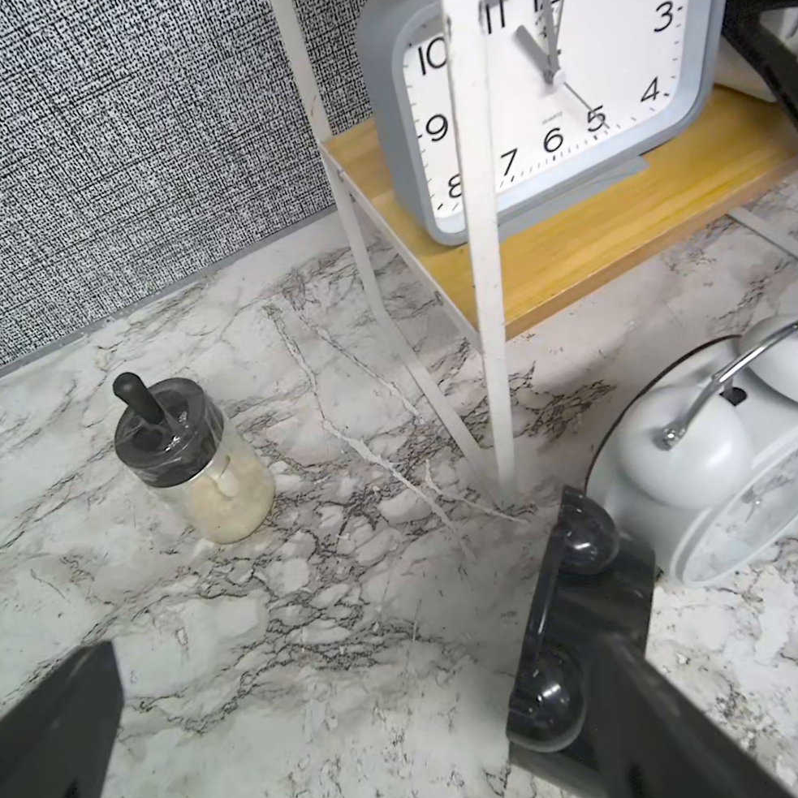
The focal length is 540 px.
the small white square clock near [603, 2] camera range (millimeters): 213
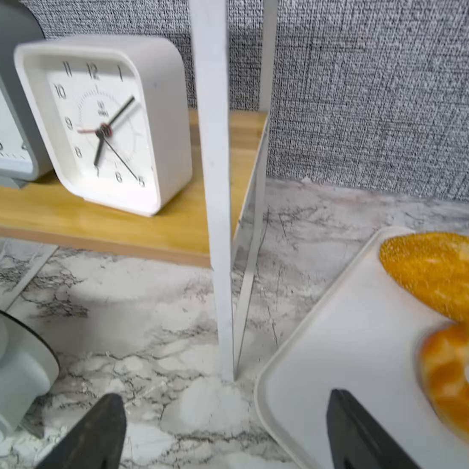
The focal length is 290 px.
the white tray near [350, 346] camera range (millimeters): 290
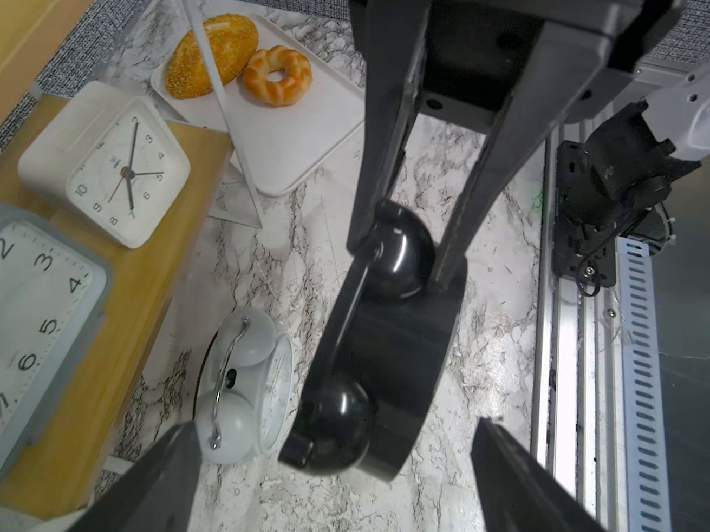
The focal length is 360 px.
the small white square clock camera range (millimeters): 240
